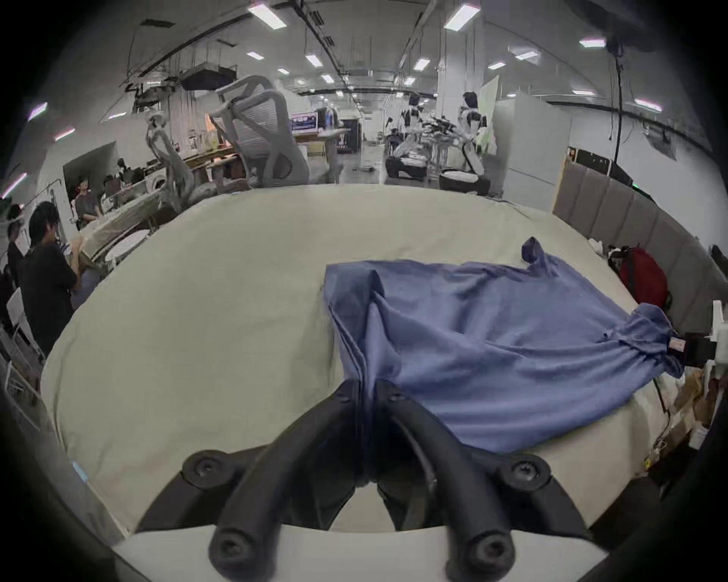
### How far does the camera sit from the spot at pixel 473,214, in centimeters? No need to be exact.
around 67 centimeters

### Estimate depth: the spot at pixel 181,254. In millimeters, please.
around 431 millimeters

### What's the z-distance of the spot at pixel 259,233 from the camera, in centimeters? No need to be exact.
around 49 centimeters

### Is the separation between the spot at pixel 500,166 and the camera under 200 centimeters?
no

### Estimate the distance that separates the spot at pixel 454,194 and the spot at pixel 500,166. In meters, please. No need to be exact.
around 2.69 meters

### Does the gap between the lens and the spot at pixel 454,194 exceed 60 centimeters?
yes

